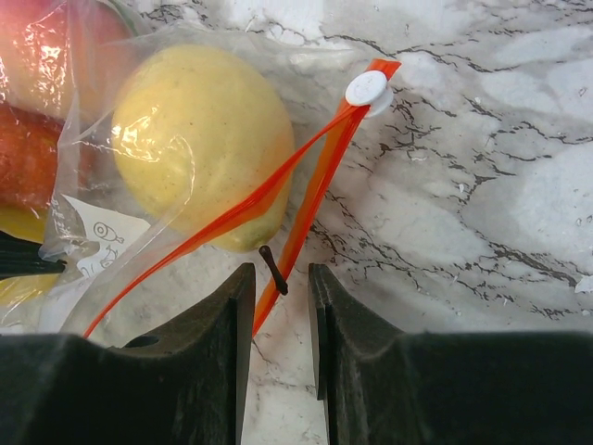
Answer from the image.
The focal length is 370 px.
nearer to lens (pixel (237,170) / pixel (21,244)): pixel (237,170)
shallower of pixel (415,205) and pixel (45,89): pixel (415,205)
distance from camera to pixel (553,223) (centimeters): 13.4
